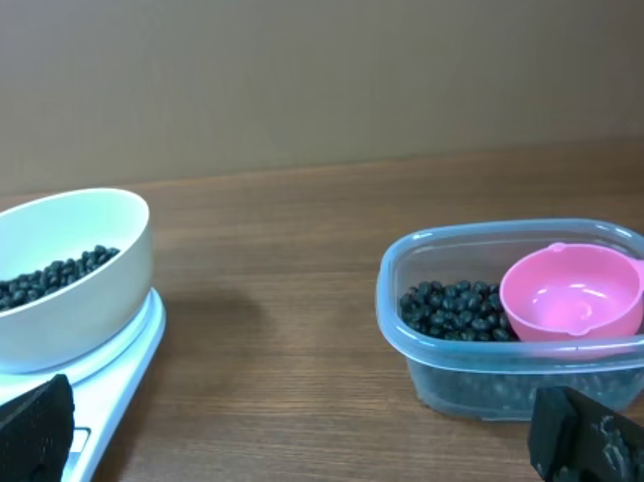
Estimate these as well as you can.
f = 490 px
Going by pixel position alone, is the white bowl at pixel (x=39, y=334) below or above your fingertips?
Above.

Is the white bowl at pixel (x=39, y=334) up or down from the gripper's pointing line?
Down.

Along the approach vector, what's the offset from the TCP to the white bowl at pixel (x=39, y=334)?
16.0 centimetres.

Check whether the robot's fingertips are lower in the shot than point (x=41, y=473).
No.

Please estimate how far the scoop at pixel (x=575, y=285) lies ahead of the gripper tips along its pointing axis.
18.5 centimetres.

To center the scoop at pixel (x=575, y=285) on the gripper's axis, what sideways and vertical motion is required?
Right 16.2 centimetres, then down 8.3 centimetres.

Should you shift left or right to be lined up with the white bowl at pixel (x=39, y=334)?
Left.

